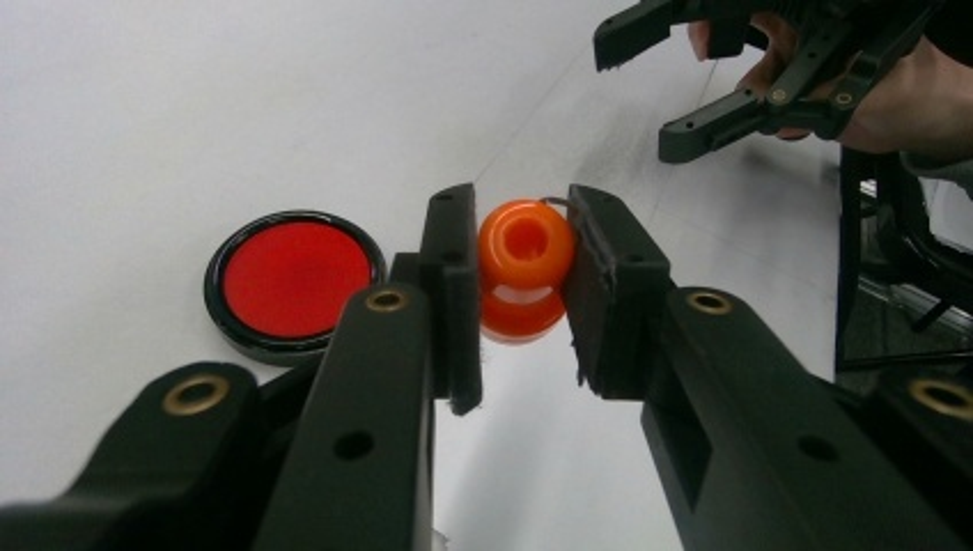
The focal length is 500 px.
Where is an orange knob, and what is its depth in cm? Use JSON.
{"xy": [524, 233], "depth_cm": 10.4}
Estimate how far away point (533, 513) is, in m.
0.174
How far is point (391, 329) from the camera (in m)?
0.071
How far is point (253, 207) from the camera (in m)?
0.227
